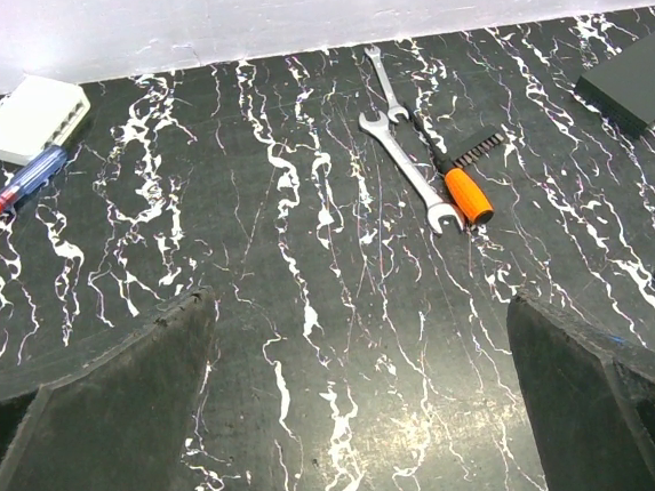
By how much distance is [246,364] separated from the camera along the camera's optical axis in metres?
0.424

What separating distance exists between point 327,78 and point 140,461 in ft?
1.830

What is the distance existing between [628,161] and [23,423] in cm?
61.0

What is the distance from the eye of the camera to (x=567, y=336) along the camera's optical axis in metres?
0.102

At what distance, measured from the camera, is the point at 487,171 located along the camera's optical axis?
52.6cm

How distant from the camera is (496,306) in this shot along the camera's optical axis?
446 mm

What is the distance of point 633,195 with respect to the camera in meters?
0.507

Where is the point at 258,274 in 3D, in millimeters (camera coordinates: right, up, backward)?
(-63, -27, -468)

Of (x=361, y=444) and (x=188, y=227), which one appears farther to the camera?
(x=188, y=227)

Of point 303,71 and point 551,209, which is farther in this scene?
point 303,71

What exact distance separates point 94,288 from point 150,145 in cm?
17.1

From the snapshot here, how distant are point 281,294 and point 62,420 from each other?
0.377 meters

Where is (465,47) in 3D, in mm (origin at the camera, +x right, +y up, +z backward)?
(183, 261, -634)

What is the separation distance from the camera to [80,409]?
0.085 meters

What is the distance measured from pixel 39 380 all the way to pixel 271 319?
0.364m

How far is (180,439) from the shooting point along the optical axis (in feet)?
0.427

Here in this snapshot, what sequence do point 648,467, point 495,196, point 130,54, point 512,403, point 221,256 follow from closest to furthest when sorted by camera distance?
point 648,467 → point 512,403 → point 221,256 → point 495,196 → point 130,54

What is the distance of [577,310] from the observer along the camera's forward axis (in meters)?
0.442

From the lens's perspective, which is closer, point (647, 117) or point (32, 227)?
point (32, 227)

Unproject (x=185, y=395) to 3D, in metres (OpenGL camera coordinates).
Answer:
(-0.037, -0.039, -0.132)

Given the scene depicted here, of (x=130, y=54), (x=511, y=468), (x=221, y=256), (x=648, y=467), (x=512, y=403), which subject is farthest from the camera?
(x=130, y=54)

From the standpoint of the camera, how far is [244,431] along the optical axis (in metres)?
0.397

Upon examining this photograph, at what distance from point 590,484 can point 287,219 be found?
422 mm
